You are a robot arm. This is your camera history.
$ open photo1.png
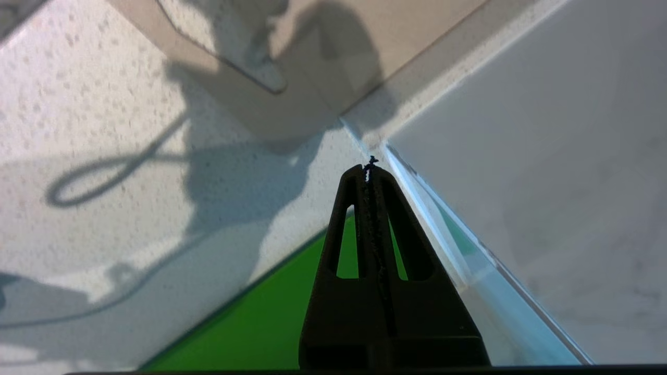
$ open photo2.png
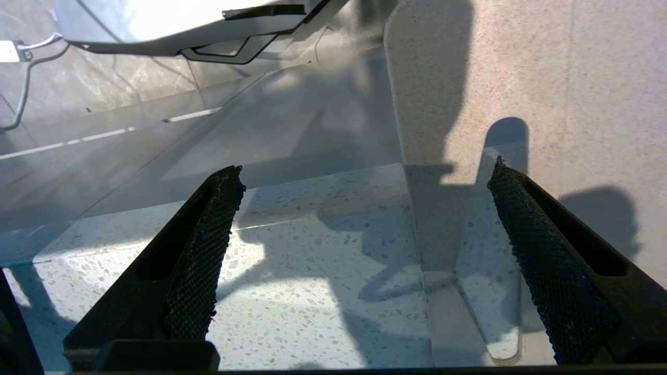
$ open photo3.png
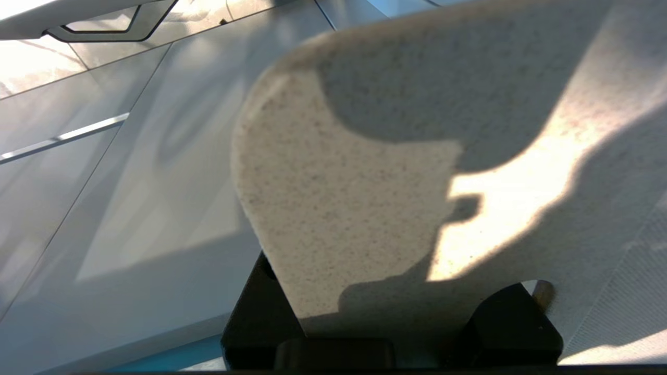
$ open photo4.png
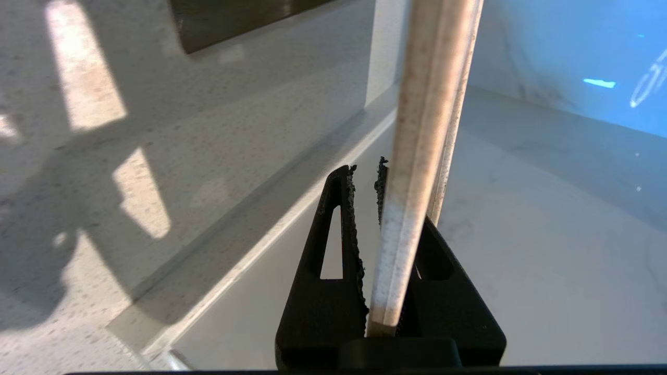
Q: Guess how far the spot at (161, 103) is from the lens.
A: The image puts the spot at (161, 103) at a depth of 226 millimeters.
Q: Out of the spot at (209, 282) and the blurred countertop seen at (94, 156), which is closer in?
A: When the spot at (209, 282) and the blurred countertop seen at (94, 156) are compared by distance to the camera, the closer is the blurred countertop seen at (94, 156).
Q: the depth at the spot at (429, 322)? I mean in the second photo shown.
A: The range from the camera to the spot at (429, 322) is 177 millimeters.
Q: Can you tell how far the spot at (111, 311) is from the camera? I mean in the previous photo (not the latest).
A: In camera coordinates, the spot at (111, 311) has a depth of 205 millimeters.
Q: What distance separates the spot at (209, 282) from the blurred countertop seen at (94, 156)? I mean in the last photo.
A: The actual distance between the spot at (209, 282) and the blurred countertop seen at (94, 156) is close to 135 millimeters.
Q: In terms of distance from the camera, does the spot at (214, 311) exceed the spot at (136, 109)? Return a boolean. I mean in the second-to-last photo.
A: False
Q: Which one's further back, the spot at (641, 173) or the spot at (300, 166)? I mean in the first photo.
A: Of the spot at (641, 173) and the spot at (300, 166), the one farther from the camera is the spot at (300, 166).
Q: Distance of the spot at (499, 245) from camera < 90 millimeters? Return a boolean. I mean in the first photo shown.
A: False
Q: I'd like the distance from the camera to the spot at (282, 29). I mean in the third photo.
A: The depth of the spot at (282, 29) is 546 millimeters.
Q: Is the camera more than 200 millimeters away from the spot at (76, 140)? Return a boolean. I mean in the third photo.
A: True
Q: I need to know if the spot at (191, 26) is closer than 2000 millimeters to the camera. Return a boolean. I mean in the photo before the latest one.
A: True
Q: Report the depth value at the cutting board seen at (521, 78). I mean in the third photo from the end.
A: The cutting board seen at (521, 78) appears at a camera distance of 117 millimeters.
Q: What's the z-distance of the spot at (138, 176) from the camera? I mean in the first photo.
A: In camera coordinates, the spot at (138, 176) has a depth of 247 millimeters.
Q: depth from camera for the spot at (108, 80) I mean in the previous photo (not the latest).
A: The camera sees the spot at (108, 80) at a depth of 594 millimeters.
